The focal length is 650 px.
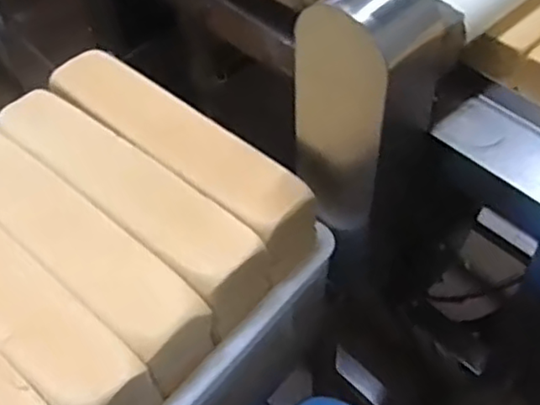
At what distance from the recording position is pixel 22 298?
565 mm

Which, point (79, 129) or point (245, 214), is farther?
point (79, 129)

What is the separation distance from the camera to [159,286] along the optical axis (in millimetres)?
570

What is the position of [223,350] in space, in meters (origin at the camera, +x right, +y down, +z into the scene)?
(-0.044, 0.142, 0.625)

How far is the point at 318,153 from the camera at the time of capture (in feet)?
2.093

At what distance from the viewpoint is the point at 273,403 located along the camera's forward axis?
3.647ft

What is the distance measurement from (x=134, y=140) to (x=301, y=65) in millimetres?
203

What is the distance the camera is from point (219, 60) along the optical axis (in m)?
0.925

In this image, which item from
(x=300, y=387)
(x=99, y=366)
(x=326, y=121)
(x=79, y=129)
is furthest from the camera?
(x=300, y=387)

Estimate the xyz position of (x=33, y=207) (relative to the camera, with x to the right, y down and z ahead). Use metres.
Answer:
(-0.227, 0.005, 0.623)

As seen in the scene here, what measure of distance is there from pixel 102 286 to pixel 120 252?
3.6 cm

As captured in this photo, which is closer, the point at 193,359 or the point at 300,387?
the point at 193,359

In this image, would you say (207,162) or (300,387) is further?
(300,387)

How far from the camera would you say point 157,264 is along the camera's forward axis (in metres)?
0.583

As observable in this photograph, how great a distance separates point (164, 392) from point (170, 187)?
19.0 cm

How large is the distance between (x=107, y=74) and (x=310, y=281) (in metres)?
0.325

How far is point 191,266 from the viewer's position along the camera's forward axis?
577 millimetres

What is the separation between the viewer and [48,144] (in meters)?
0.668

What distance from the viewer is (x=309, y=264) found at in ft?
2.169

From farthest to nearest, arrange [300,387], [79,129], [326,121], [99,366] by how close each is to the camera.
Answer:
[300,387], [79,129], [326,121], [99,366]

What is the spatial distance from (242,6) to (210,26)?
138mm

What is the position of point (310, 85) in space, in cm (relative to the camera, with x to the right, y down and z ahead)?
(3.6, -10.5, 58.2)

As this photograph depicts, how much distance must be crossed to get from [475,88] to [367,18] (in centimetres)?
19.3
